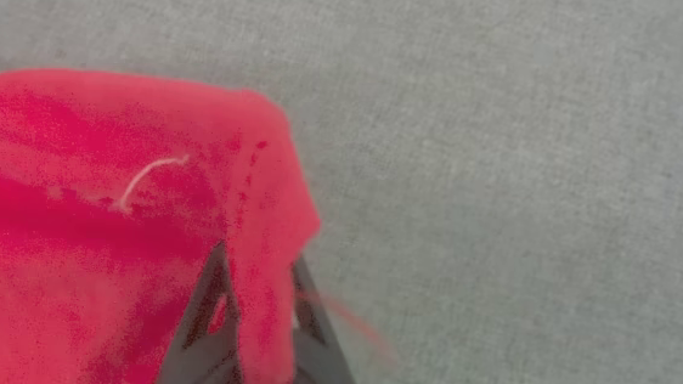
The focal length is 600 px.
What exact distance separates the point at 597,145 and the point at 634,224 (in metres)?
0.03

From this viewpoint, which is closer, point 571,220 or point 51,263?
point 51,263

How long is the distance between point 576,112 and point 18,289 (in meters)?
0.21

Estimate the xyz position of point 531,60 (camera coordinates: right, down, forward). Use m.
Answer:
(0.076, -0.054, 0.256)

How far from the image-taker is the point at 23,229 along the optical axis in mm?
175

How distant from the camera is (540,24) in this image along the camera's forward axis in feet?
0.86

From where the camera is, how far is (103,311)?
0.17 meters

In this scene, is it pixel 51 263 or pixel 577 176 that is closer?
pixel 51 263

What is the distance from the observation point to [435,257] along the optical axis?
22.7 cm

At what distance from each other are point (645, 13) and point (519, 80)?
2.78 inches

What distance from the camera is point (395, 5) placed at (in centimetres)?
24.9

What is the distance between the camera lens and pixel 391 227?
0.740ft

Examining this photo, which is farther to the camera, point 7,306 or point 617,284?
point 617,284

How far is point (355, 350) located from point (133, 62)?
13.3cm

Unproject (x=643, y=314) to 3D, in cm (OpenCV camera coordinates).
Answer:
(10.7, 4.3, 23.9)

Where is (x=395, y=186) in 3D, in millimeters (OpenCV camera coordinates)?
(19, -2, 229)

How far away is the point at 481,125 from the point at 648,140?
68 mm

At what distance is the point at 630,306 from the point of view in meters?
0.24

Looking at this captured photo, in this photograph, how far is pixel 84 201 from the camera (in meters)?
0.17

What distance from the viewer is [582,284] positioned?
237 mm

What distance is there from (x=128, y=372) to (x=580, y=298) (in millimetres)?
160
